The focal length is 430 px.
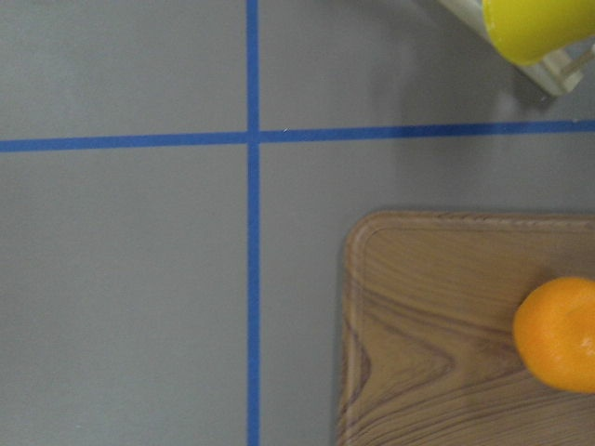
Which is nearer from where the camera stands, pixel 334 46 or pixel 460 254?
pixel 460 254

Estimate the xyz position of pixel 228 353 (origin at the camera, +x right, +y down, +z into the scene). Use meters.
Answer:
(-0.057, 0.107, 0.358)

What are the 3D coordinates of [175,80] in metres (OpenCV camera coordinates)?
(-0.105, -0.124, 0.370)

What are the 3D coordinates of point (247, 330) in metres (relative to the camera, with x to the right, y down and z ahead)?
(-0.041, 0.088, 0.358)

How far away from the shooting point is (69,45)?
37.4 centimetres

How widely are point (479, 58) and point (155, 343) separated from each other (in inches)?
14.23

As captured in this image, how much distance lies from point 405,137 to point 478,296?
14.2 centimetres

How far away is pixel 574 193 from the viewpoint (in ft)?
1.17

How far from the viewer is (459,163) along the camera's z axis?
36.0 cm

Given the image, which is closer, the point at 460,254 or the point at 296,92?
the point at 460,254

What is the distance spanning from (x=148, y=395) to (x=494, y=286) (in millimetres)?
295

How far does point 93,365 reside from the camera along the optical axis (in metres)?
0.36

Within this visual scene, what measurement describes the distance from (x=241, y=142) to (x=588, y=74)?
0.30 meters

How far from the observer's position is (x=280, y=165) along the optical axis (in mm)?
364

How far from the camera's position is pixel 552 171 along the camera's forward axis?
0.36 metres

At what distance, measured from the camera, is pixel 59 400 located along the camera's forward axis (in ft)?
1.18

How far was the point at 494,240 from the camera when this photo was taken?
34.4 cm

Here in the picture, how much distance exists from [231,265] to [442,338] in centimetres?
17.9

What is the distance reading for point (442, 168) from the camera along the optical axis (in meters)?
0.36

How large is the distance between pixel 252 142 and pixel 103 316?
7.57 inches
